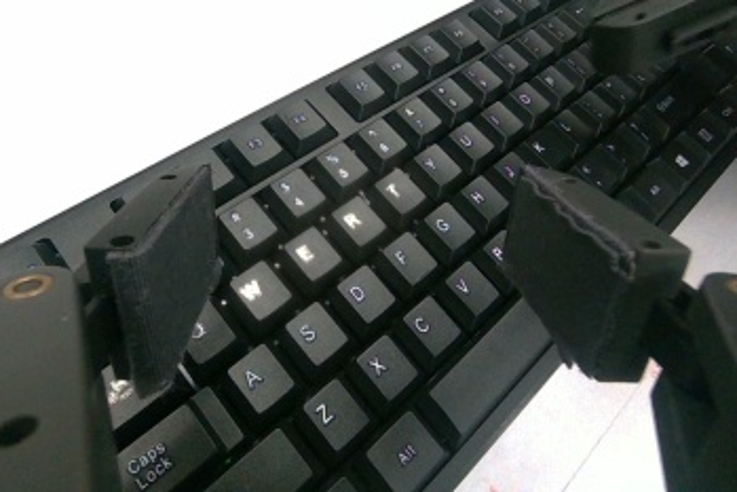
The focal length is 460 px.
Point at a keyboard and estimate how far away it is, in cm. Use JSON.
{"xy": [370, 357], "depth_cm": 12.5}
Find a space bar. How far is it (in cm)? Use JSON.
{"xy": [463, 398], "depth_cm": 12.7}
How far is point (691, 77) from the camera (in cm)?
21.0
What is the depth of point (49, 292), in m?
0.07
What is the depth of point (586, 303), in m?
0.08
